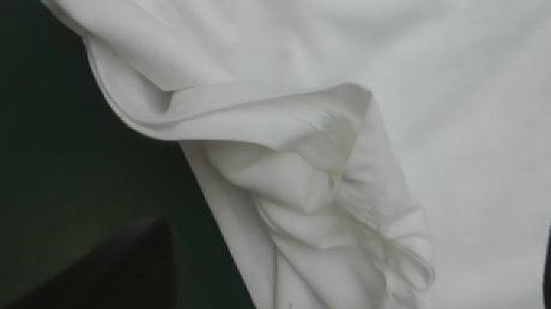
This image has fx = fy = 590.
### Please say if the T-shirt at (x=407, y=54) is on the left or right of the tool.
right

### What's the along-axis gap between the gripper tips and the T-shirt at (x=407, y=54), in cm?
15.9

